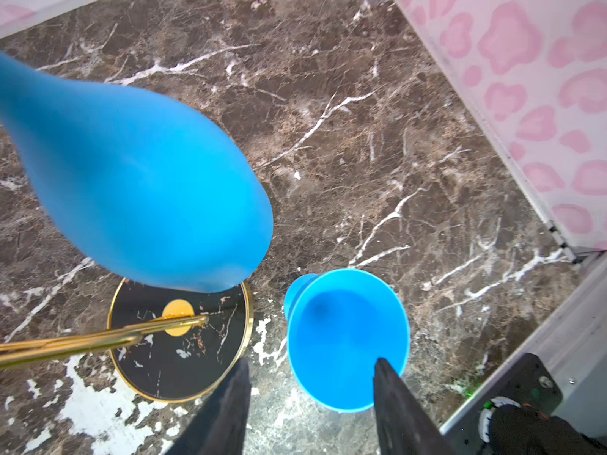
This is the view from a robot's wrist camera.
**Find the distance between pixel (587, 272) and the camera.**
386mm

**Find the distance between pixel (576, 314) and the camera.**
367mm

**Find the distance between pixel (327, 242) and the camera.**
345mm

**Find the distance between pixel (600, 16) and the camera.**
292mm

